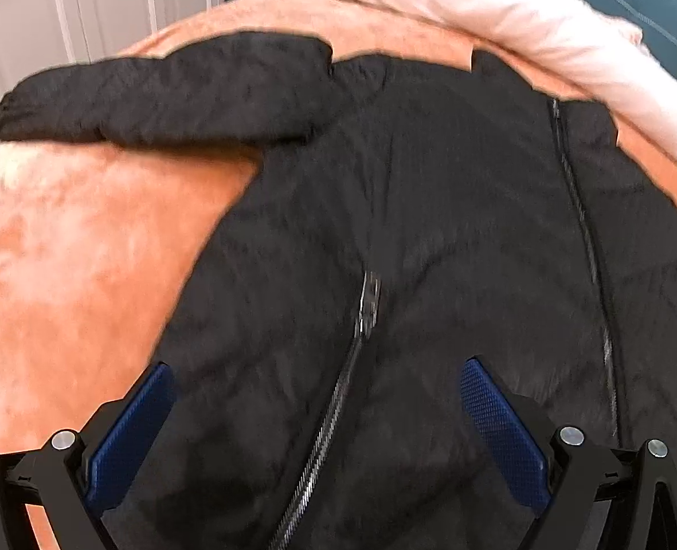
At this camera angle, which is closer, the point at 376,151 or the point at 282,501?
the point at 282,501

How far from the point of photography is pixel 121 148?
0.805 ft

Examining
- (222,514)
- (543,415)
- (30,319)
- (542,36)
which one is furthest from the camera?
(542,36)

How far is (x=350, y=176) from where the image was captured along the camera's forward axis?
0.234 metres

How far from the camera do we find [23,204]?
196 mm

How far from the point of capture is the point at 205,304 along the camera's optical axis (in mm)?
169

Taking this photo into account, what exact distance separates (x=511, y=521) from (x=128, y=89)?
0.423 meters

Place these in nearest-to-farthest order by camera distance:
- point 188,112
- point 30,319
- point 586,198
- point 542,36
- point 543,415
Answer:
1. point 543,415
2. point 30,319
3. point 188,112
4. point 586,198
5. point 542,36

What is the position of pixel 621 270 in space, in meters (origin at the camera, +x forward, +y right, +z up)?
(0.233, 0.243, 0.001)

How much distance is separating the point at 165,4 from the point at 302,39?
1.260 metres

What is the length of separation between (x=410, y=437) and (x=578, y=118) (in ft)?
1.389

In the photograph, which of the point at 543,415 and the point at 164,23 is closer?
the point at 543,415

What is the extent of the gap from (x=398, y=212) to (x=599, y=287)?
0.171 metres

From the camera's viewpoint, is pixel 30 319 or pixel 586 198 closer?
pixel 30 319

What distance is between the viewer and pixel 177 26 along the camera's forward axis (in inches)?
17.43

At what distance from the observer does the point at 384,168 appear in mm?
247

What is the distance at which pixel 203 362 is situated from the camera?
0.496 ft

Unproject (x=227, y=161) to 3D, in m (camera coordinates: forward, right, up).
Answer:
(0.249, -0.083, 0.085)

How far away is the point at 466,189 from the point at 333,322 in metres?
0.146

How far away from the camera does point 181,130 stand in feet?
0.747

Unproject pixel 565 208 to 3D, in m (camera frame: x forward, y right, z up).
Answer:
(0.264, 0.202, 0.056)

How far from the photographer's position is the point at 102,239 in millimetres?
194

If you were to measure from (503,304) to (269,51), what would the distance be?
0.974 ft
